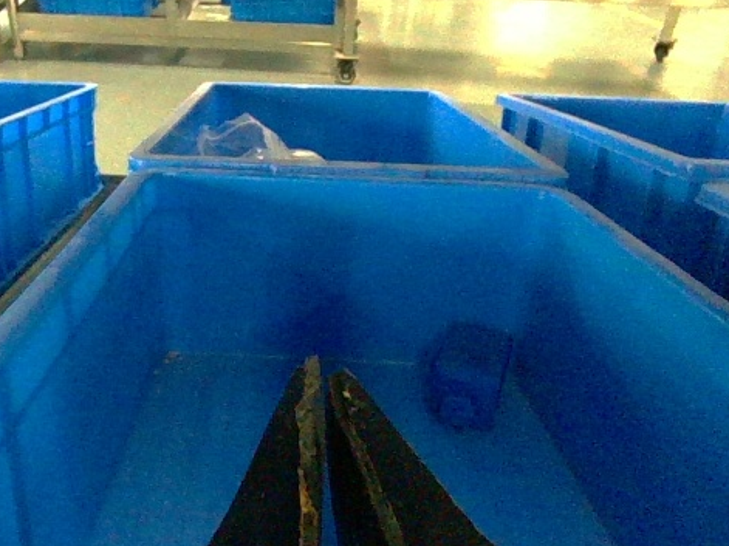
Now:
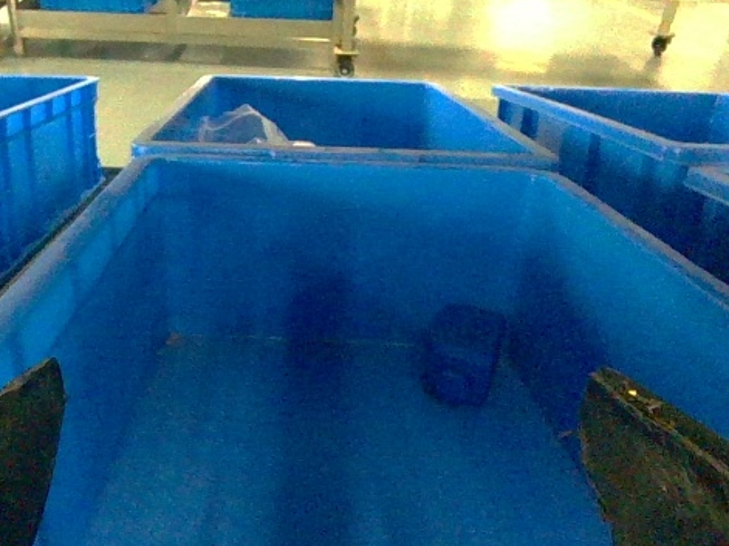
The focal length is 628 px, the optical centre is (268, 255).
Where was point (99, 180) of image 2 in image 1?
[98, 187]
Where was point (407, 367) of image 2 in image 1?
[411, 388]
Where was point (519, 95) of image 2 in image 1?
[524, 104]
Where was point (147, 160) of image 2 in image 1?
[145, 174]
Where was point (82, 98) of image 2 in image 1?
[81, 105]
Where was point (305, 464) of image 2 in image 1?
hidden
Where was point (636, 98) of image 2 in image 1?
[643, 108]
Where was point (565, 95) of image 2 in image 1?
[570, 104]
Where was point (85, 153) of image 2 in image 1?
[83, 161]
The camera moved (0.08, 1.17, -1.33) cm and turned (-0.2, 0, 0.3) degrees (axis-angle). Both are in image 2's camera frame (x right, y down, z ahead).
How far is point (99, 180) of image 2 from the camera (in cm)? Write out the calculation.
In image 1: (98, 187)
Lens distortion: small
With the camera's turn undone = (98, 187) rotated by (0.2, 0, -0.3) degrees = (98, 186)
Shift in y = 186 - 180 = 6 px, too small to triangulate
Estimated depth ≈ 96.9 cm
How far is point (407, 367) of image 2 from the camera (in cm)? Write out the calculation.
In image 1: (411, 388)
Lens distortion: small
With the camera's turn undone = (411, 388) rotated by (0.2, 0, -0.3) degrees = (412, 385)
Shift in y = 385 - 367 = 18 px
Pixels from centre = 385 - 255 = 130 px
Depth = (focal length · move down - pixels from centre · move ahead) / shift = (628 · 1.17 - 130 · (-1.33)) / 18 = (734.76 - (-172.9)) / 18 = 907.66 / 18 = 50.4 cm
